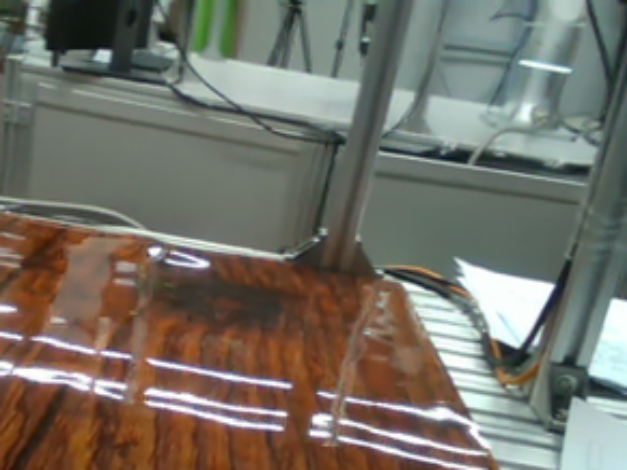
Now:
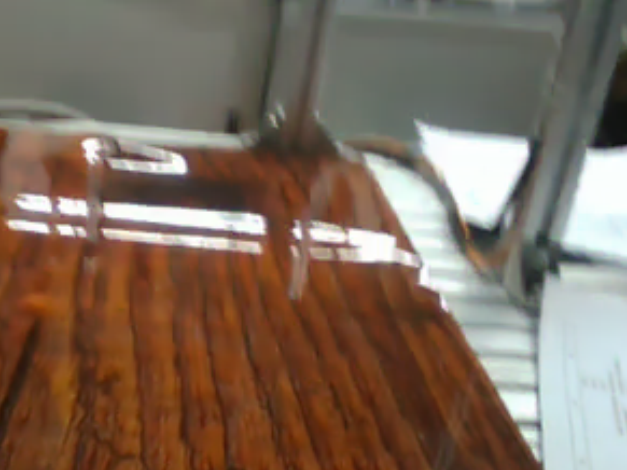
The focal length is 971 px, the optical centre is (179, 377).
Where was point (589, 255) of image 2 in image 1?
[618, 387]
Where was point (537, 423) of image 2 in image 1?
out of view
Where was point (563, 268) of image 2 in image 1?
[590, 395]
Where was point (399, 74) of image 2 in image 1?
[448, 232]
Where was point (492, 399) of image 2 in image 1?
out of view
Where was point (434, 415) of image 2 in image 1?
out of view
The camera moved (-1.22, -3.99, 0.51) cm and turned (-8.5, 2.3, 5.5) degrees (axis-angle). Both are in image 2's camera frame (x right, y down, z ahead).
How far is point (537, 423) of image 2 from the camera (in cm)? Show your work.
In image 1: out of view, so can't triangulate
Estimated depth ≈ 53.3 cm
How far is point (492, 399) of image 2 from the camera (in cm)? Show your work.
In image 1: out of view, so can't triangulate
Estimated depth ≈ 55.0 cm
